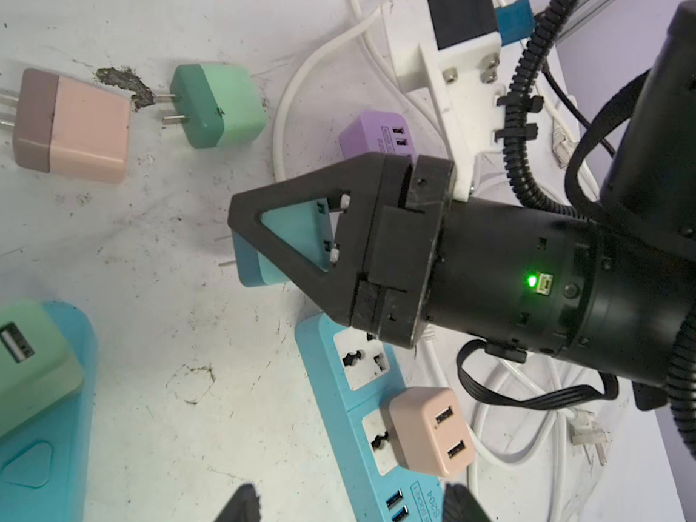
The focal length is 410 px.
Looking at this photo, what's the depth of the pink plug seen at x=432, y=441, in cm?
21.3 centimetres

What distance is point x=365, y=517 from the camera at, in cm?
24.6 centimetres

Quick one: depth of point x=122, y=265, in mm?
225 millimetres

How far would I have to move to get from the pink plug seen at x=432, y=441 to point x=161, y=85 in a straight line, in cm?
25.8 centimetres

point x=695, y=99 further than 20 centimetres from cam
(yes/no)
no

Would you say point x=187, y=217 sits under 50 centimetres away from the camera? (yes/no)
yes

